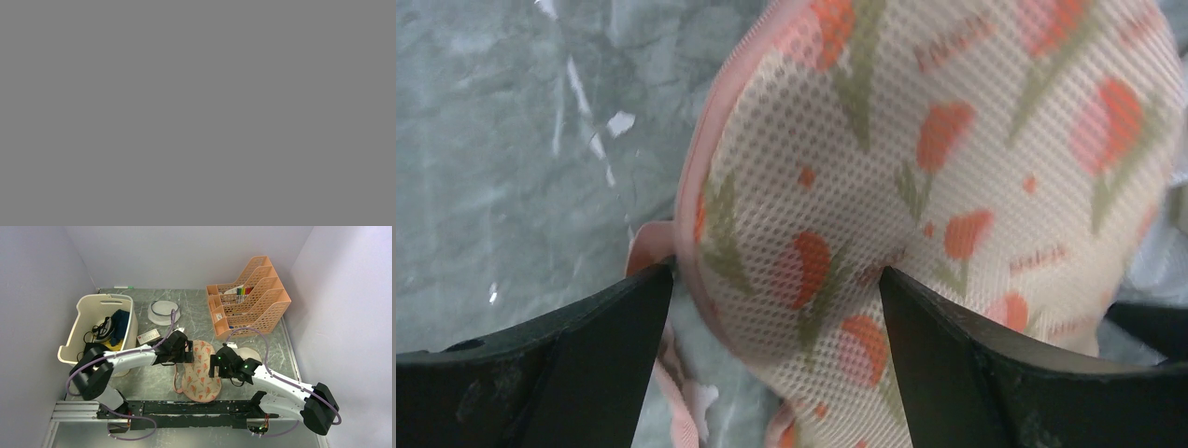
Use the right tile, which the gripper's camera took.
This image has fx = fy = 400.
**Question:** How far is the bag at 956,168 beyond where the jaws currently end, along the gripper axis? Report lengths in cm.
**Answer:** Approximately 1.3 centimetres

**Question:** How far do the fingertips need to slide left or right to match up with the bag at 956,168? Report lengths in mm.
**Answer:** Right by 57 millimetres

